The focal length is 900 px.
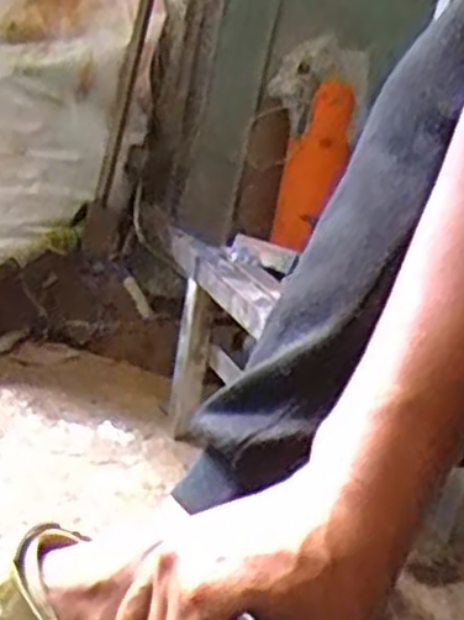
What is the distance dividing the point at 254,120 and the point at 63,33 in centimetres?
26.6

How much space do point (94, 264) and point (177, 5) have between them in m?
0.337

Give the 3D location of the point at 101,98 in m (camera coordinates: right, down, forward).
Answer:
(-0.157, -0.254, 1.067)

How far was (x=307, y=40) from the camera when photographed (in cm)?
115.0

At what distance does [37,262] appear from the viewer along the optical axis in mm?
1055

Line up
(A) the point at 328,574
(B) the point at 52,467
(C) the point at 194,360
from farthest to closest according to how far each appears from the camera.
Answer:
1. (C) the point at 194,360
2. (B) the point at 52,467
3. (A) the point at 328,574

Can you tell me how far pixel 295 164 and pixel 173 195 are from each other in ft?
0.531

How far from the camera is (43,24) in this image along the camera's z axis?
106.8 centimetres

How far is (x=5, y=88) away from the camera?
39.14 inches

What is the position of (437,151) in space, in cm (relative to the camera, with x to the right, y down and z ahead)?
(11.3, -8.8, 50.8)

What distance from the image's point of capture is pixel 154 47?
1103 mm

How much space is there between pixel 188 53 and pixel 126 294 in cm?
31.1

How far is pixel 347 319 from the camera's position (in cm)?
50.1

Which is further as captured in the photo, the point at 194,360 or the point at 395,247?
the point at 194,360

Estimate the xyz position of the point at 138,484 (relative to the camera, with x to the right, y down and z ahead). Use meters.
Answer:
(-0.087, 0.162, 0.830)

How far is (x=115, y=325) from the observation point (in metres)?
1.154

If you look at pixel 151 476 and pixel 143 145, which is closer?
pixel 151 476

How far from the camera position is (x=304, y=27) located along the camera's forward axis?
3.752ft

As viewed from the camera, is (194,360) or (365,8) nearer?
(194,360)

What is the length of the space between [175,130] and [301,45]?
19.2 centimetres

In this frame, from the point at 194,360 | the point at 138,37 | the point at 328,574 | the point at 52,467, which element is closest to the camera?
the point at 328,574

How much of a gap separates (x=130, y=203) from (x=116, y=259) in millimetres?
75

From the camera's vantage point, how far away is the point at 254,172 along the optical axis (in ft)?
3.910
